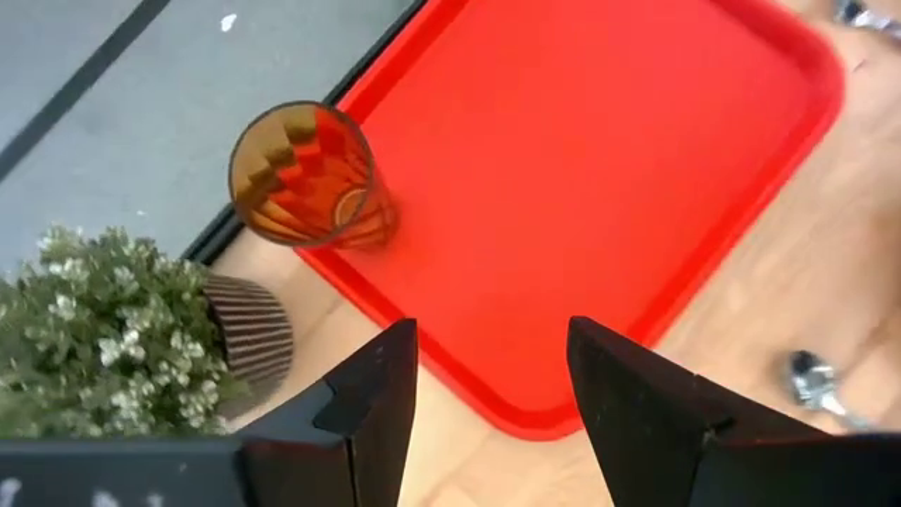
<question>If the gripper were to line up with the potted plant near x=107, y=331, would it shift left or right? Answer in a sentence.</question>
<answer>The side of the gripper that the potted plant near x=107, y=331 is on is the left.</answer>
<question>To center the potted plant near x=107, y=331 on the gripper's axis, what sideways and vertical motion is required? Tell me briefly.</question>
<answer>Move the gripper 192 mm left and 62 mm down.</answer>
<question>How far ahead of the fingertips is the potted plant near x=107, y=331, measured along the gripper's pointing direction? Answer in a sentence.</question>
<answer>For the fingertips to be even with the potted plant near x=107, y=331, the arm must advance 111 mm.</answer>
